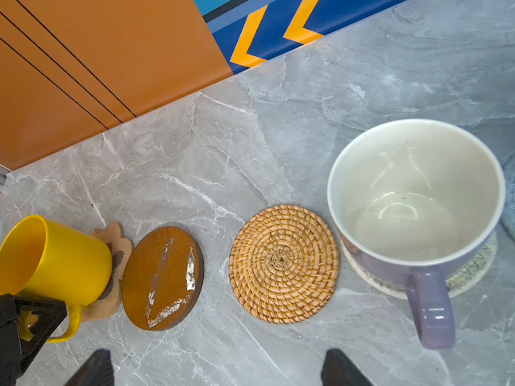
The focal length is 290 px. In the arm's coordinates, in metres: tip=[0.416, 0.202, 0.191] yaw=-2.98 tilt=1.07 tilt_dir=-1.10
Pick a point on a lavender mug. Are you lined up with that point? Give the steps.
Lavender mug: at (439, 211)
Going straight down, the gripper lands at: (328, 371)
Error right in the image ≈ 0.103 m
Error up in the image ≈ 0.099 m
Image right, in the arm's axes = (cos(yaw), sin(yaw)) = (cos(-2.98), sin(-2.98)) = (-0.987, -0.161)
Image up, in the arm's axes = (-sin(yaw), cos(yaw)) = (0.161, -0.987)
Move = error right · image right + error up · image up = 0.103 · (-0.987, -0.161) + 0.099 · (0.161, -0.987) = (-0.086, -0.114) m
Goal = tip + move = (0.416, 0.202) + (-0.086, -0.114) = (0.330, 0.088) m
Length of the move = √((-0.086)² + (-0.114)²) = 0.143 m
Lined up (within 0.02 m)? 0.143 ≥ 0.02, so no
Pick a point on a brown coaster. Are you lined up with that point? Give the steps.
Brown coaster: at (285, 253)
Going straight down, the gripper lands at: (328, 371)
Error right in the image ≈ -0.022 m
Error up in the image ≈ 0.092 m
Image right, in the arm's axes = (cos(yaw), sin(yaw)) = (cos(-2.98), sin(-2.98)) = (-0.987, -0.161)
Image up, in the arm's axes = (-sin(yaw), cos(yaw)) = (0.161, -0.987)
Move = error right · image right + error up · image up = -0.022 · (-0.987, -0.161) + 0.092 · (0.161, -0.987) = (0.037, -0.087) m
Goal = tip + move = (0.416, 0.202) + (0.037, -0.087) = (0.453, 0.115) m
Length of the move = √(0.037² + (-0.087)²) = 0.095 m
Lined up (within 0.02 m)? 0.095 ≥ 0.02, so no
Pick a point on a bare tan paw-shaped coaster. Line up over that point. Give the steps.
Bare tan paw-shaped coaster: at (102, 309)
Going straight down, the gripper lands at: (328, 371)
Error right in the image ≈ -0.255 m
Error up in the image ≈ 0.065 m
Image right, in the arm's axes = (cos(yaw), sin(yaw)) = (cos(-2.98), sin(-2.98)) = (-0.987, -0.161)
Image up, in the arm's axes = (-sin(yaw), cos(yaw)) = (0.161, -0.987)
Move = error right · image right + error up · image up = -0.255 · (-0.987, -0.161) + 0.065 · (0.161, -0.987) = (0.262, -0.023) m
Goal = tip + move = (0.416, 0.202) + (0.262, -0.023) = (0.678, 0.179) m
Length of the move = √(0.262² + (-0.023)²) = 0.263 m
Already lined up (within 0.02 m)? 0.263 ≥ 0.02, so no
